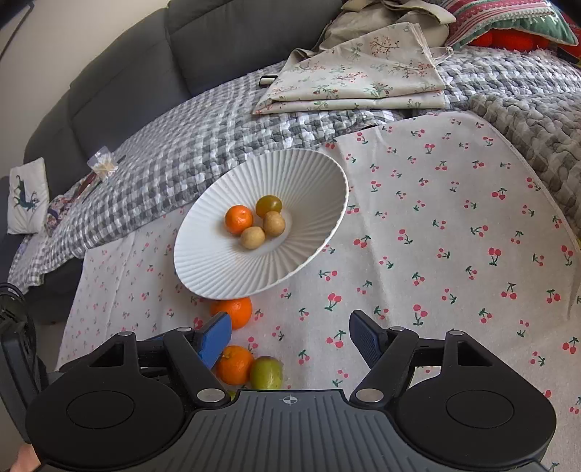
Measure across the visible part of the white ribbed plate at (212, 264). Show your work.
Physical size ≈ 21.1 cm
Opposite edges: (182, 282), (338, 164)
Size in the image = √((338 − 182)² + (282 − 164)²) = 196 px
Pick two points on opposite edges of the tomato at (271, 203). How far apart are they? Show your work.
Physical size ≈ 3.2 cm
Opposite edges: (255, 209), (280, 201)
Size in the image = √((280 − 255)² + (209 − 201)²) = 26 px
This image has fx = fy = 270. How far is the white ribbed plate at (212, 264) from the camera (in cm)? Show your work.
Distance = focal length × physical size / size in the image = 270 × 21.1 / 196 = 29.1 cm
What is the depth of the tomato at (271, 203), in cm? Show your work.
Distance = focal length × physical size / size in the image = 270 × 3.2 / 26 = 33.2 cm
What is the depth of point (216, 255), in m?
0.309
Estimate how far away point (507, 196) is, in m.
0.199
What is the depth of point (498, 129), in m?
0.232
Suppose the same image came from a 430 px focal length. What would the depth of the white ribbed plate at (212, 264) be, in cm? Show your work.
Distance = focal length × physical size / size in the image = 430 × 21.1 / 196 = 46.3 cm
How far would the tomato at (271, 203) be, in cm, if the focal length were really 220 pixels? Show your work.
Distance = focal length × physical size / size in the image = 220 × 3.2 / 26 = 27.1 cm
